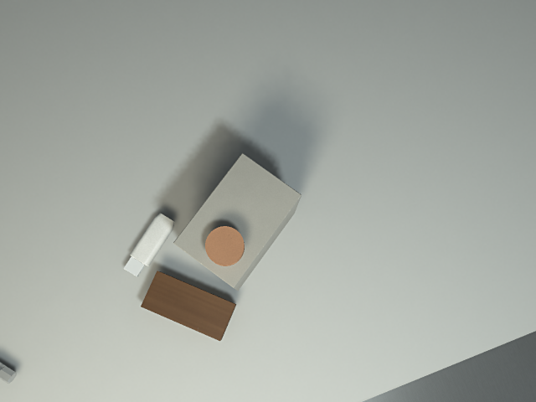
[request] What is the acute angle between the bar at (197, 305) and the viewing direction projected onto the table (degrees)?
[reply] 72
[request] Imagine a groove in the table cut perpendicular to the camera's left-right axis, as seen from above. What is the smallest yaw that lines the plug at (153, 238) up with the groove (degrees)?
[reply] 27
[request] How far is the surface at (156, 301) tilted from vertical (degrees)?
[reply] 90
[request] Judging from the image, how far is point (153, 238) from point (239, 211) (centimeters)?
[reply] 9.7
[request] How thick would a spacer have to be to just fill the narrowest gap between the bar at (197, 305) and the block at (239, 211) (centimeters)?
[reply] 1.0
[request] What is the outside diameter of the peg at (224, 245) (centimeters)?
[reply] 2.6
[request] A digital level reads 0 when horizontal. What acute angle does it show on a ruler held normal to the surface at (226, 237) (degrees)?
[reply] 90
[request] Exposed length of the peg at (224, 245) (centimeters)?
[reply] 1.1
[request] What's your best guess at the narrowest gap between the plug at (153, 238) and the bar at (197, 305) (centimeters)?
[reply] 1.0
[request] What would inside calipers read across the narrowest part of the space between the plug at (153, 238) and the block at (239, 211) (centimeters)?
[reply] 2.1
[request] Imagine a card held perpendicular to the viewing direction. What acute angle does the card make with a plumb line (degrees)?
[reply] 79
